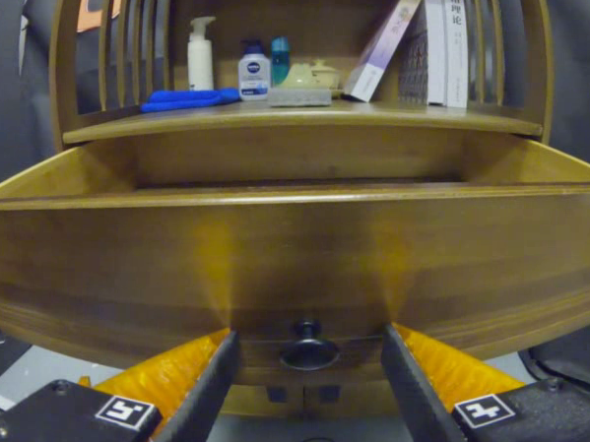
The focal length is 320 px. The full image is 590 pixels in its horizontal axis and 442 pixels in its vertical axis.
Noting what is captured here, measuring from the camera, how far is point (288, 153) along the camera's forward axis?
415mm

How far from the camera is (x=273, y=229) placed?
11.9 centimetres

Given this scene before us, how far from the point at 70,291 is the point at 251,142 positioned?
319 mm

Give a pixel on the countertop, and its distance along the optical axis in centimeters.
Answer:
[303, 117], 28.5 centimeters

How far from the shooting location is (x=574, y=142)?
667 millimetres

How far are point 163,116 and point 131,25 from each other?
280 mm

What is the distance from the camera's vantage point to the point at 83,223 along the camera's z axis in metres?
0.119

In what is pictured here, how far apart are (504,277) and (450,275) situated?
35 mm

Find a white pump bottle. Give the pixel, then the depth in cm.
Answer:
(202, 53), 48.6 cm

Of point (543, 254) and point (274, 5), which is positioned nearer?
point (543, 254)

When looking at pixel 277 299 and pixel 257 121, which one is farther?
pixel 257 121

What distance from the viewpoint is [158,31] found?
492mm

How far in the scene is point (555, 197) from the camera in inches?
4.43

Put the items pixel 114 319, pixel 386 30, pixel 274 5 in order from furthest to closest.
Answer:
1. pixel 274 5
2. pixel 386 30
3. pixel 114 319

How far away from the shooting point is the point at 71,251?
0.415ft

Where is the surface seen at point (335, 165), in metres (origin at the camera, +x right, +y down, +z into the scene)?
(0.054, -0.084, 0.423)

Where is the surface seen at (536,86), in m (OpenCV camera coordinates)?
(0.269, -0.174, 0.255)

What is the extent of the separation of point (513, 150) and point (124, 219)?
1.213ft

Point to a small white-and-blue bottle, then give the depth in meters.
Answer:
(254, 73), 0.541 meters

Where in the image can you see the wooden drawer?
[303,260]

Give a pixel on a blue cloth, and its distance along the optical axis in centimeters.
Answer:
(187, 98), 46.3 centimeters

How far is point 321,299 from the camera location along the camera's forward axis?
137mm
